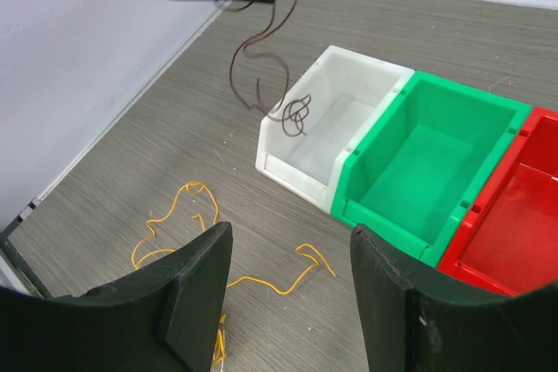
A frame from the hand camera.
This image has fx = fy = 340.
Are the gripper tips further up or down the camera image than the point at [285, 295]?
up
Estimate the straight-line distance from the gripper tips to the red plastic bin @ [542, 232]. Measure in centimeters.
30.5 cm
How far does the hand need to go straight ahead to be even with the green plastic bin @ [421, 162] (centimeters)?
19.8 cm
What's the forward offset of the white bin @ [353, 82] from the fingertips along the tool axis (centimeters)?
31.3 cm
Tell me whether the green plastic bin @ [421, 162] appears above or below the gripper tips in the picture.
above
